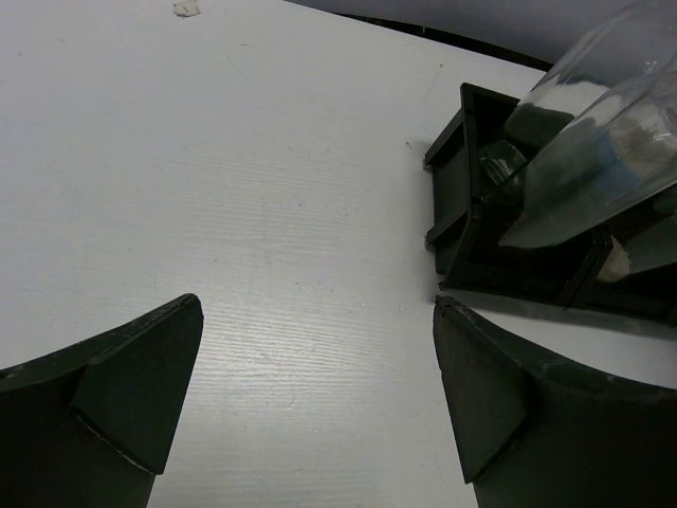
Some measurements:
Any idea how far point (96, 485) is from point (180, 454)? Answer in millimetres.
213 mm.
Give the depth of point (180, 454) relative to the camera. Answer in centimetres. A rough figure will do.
27 cm.
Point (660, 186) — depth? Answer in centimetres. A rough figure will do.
24 cm.
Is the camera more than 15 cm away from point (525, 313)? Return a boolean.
True
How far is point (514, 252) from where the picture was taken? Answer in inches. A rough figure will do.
14 in.
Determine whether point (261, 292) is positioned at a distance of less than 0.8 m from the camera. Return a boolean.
True
